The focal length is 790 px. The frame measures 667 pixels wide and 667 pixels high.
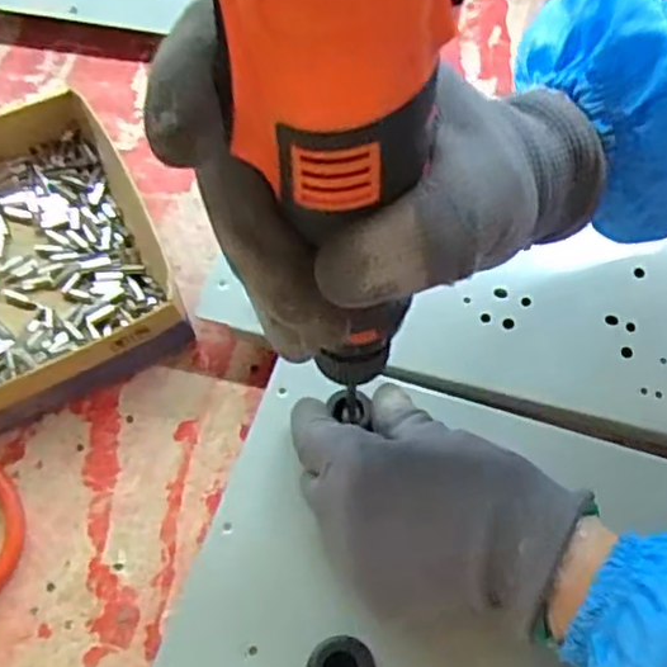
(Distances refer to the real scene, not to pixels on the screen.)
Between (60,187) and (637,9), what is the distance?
0.36 m

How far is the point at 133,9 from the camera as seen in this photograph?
55.3 cm

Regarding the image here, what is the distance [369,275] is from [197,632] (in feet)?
0.80

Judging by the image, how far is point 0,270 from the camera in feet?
1.59

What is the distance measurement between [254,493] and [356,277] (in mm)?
225

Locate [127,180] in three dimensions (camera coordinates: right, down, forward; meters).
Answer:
(-0.122, -0.092, 0.502)

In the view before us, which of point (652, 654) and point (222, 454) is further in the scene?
point (222, 454)

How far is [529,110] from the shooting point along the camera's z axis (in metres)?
0.26

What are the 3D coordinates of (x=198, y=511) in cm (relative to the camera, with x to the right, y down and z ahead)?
(-6.9, 9.5, 42.6)

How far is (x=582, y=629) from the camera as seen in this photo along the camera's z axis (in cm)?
28.8

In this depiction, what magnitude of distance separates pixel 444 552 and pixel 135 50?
1.346 feet

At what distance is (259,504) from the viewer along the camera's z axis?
1.292 ft

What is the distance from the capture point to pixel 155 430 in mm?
447

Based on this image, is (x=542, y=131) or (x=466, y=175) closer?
(x=466, y=175)

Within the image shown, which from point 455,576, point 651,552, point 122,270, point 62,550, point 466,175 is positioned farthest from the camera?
point 122,270

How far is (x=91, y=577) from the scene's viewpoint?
0.41m

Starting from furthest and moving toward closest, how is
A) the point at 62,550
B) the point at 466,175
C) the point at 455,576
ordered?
the point at 62,550, the point at 455,576, the point at 466,175

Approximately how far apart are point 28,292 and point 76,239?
0.137ft

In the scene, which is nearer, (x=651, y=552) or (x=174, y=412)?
(x=651, y=552)

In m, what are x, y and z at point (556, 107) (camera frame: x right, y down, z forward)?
(0.076, -0.077, 0.265)

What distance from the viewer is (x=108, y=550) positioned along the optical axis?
1.380ft

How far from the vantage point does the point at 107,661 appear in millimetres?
395

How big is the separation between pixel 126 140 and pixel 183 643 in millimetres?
321
